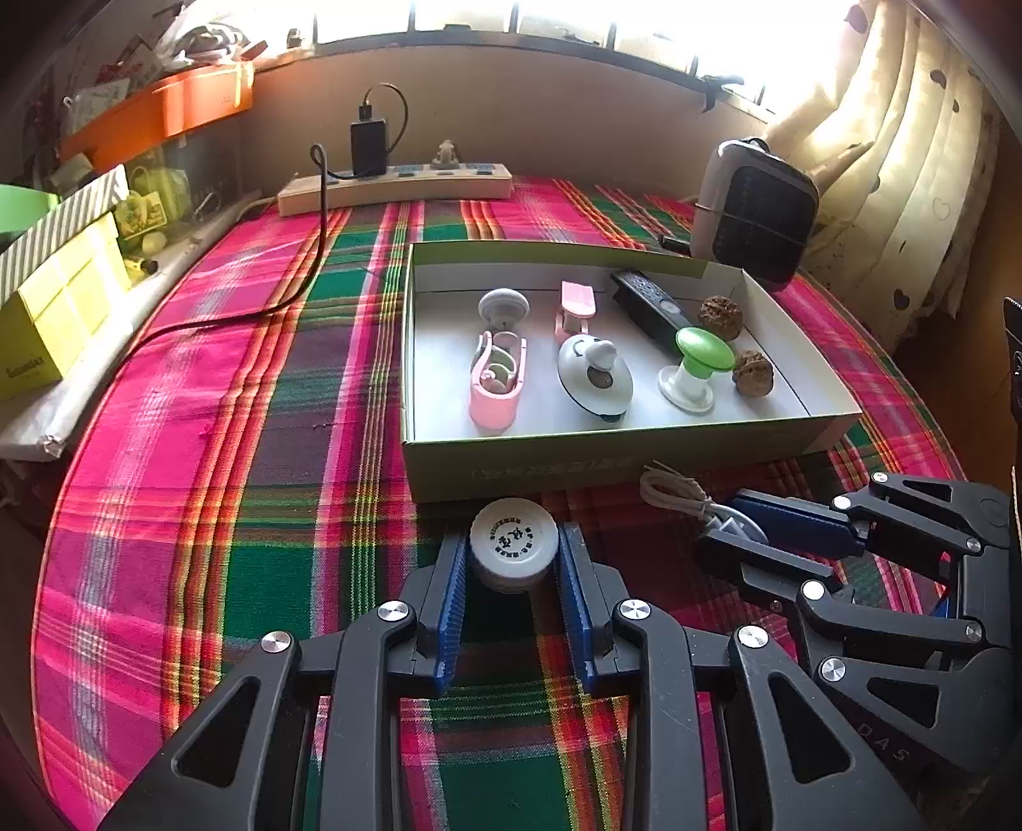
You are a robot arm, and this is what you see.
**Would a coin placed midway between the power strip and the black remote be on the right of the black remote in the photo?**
no

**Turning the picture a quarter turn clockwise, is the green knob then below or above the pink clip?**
below

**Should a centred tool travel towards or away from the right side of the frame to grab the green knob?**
towards

